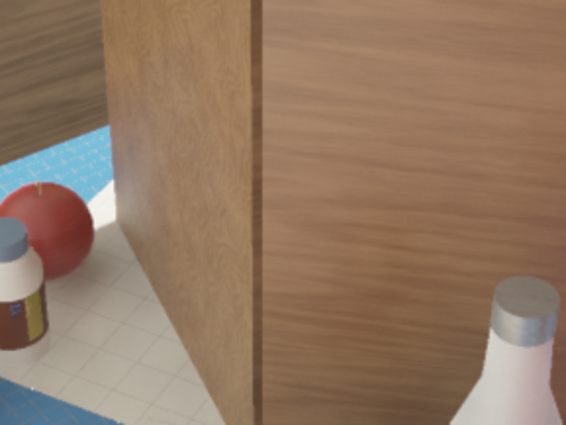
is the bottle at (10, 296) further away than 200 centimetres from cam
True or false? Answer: False
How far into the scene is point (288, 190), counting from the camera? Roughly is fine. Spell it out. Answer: Seventy-four centimetres
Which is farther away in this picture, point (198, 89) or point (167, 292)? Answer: Point (167, 292)
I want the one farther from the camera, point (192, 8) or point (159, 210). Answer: Point (159, 210)
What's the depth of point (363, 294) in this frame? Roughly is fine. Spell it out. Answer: Seventy-seven centimetres
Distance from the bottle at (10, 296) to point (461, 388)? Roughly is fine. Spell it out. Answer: Thirty centimetres
